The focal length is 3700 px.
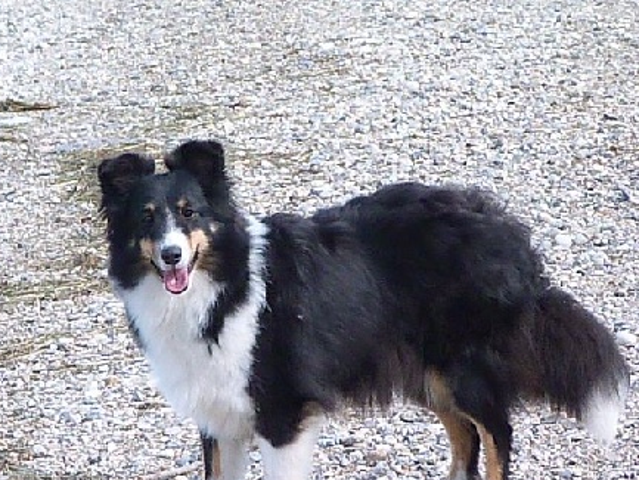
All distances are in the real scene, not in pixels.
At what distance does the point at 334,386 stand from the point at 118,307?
502 centimetres

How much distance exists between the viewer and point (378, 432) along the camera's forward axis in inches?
581

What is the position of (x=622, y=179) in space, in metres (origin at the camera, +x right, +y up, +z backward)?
(1.69, 0.34, -20.64)

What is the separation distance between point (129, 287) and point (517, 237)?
56.1 inches

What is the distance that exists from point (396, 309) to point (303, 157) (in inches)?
370

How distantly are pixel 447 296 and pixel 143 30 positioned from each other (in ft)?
57.1

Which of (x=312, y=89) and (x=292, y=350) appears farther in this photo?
(x=312, y=89)

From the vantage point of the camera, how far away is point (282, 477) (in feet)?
42.0

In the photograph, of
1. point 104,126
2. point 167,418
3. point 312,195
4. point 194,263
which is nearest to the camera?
point 194,263

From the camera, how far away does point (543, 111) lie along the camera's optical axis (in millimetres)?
23675

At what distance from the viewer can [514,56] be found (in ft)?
86.6

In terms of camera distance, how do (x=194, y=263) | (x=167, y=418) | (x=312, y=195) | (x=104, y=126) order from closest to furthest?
(x=194, y=263), (x=167, y=418), (x=312, y=195), (x=104, y=126)

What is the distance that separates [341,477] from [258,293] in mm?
1292

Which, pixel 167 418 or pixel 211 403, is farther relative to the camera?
pixel 167 418

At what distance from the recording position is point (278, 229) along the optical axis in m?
13.2

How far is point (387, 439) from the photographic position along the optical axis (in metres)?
14.6

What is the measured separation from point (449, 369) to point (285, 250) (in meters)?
0.74

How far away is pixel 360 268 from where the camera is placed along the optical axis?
43.4 feet

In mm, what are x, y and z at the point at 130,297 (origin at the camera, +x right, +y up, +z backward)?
(-669, -204, -13099)

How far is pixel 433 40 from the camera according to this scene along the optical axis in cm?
2769

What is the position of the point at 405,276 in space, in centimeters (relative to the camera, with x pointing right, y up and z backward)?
(31, -13, -1322)

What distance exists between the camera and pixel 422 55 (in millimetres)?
26936

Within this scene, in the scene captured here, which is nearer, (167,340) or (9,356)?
(167,340)
